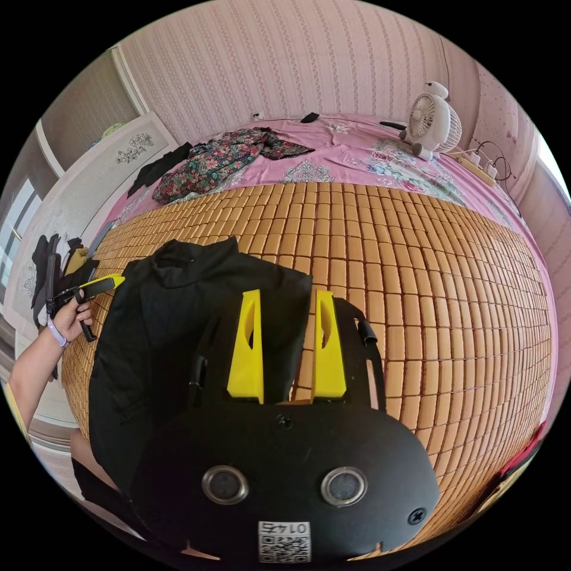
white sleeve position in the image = White sleeve not visible
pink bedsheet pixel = (351,148)
